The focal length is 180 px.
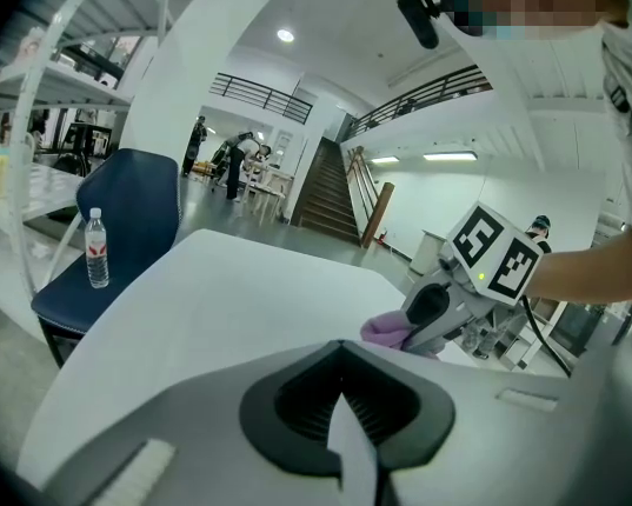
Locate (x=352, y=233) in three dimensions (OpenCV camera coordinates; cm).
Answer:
(68.9, -37.3, 331.2)

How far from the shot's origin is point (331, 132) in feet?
16.934

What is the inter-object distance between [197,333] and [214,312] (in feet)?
0.142

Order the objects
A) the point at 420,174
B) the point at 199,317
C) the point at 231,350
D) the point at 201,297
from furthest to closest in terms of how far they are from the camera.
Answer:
1. the point at 420,174
2. the point at 201,297
3. the point at 199,317
4. the point at 231,350

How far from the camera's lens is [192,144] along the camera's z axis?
3408 mm

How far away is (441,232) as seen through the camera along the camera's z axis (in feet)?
9.067

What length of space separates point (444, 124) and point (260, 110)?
16.742ft

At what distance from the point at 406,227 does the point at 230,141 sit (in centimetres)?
383.0

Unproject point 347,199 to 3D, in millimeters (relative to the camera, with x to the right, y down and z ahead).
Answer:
(682, -1184, 3765)

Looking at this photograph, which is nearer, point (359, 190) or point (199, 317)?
point (199, 317)

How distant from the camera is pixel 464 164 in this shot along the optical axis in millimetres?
2461

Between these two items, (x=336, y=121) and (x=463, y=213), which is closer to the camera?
(x=463, y=213)

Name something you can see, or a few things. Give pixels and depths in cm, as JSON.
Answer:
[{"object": "cloth", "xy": [384, 328], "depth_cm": 20.3}]

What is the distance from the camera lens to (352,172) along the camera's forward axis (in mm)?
4107

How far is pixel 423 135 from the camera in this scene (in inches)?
105.84

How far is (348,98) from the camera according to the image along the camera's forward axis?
184.59 inches

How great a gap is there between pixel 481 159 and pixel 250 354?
4018mm

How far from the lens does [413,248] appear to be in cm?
327.3
